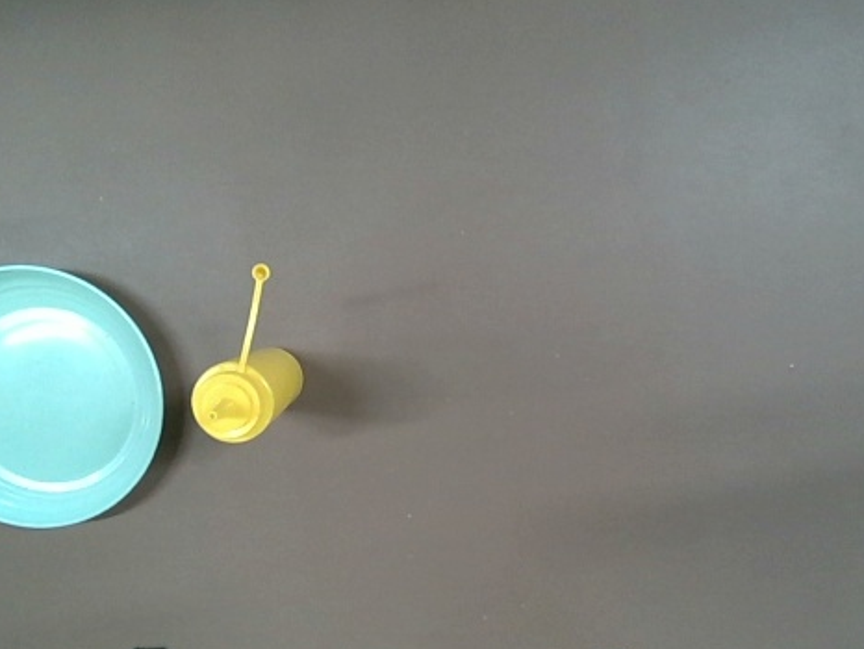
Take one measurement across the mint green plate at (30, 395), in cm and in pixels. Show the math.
Actual size ≈ 19.8 cm
Edges: (29, 266), (29, 525)
Apparent size = 525 − 266 = 259 px
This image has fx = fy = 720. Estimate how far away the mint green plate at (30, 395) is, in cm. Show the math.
Distance = focal length × actual size / apparent size = 720 × 19.8 / 259 = 55.0 cm
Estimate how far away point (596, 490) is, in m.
0.575
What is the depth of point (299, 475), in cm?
57.1
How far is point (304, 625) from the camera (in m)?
0.591
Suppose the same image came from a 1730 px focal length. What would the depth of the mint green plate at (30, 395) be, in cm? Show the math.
Distance = focal length × actual size / apparent size = 1730 × 19.8 / 259 = 132.3 cm
